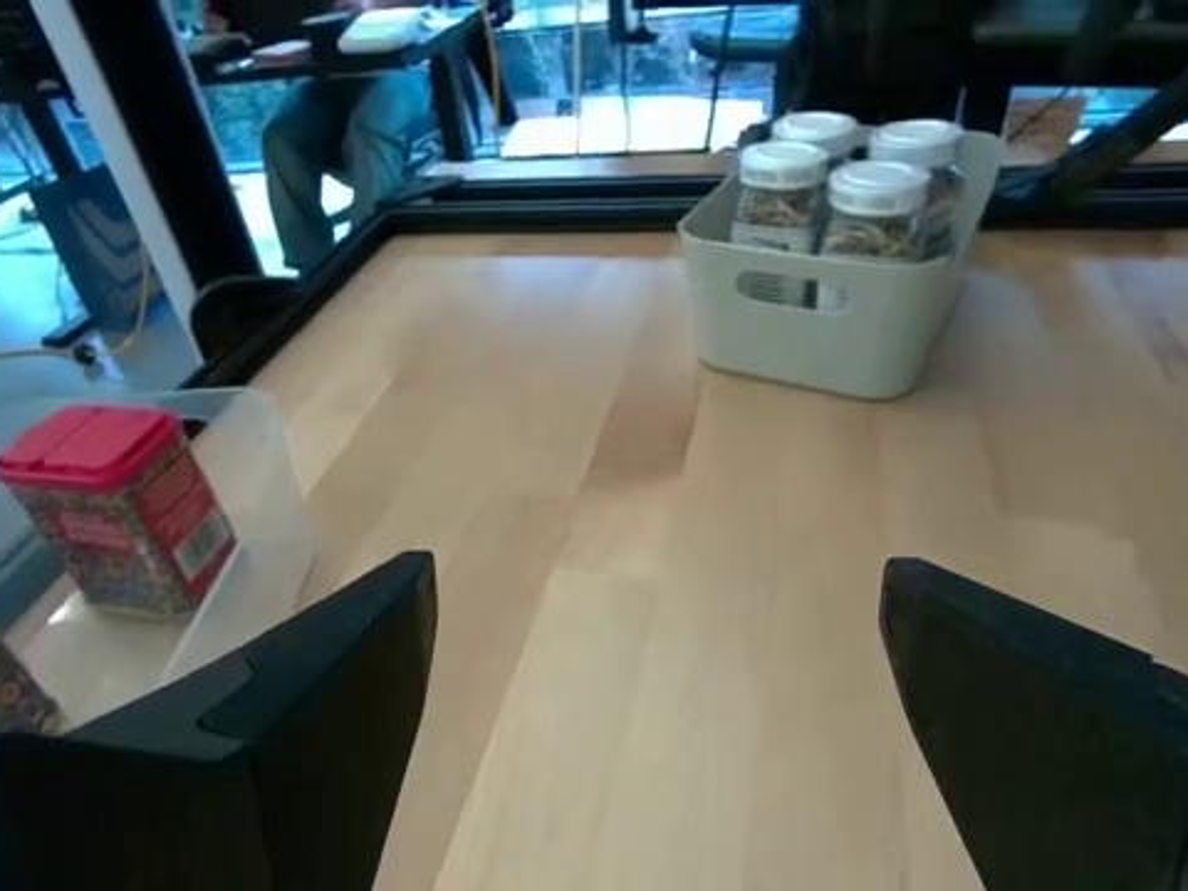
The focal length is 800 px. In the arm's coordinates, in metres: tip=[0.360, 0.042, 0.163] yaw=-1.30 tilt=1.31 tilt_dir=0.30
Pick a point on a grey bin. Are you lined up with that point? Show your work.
Grey bin: at (837, 295)
Where the gripper would land if lowered vertically: below the image
Error right in the image ≈ 0.111 m
Error up in the image ≈ 0.283 m
Image right, in the arm's axes = (cos(yaw), sin(yaw)) = (cos(-1.30), sin(-1.30)) = (0.267, -0.964)
Image up, in the arm's axes = (-sin(yaw), cos(yaw)) = (0.964, 0.267)
Move = error right · image right + error up · image up = 0.111 · (0.267, -0.964) + 0.283 · (0.964, 0.267) = (0.302, -0.031) m
Target = tip + move = (0.360, 0.042) + (0.302, -0.031) = (0.662, 0.011) m
Length of the move = √(0.302² + (-0.031)²) = 0.304 m
Lined up (within 0.02 m)? 0.304 ≥ 0.02, so no
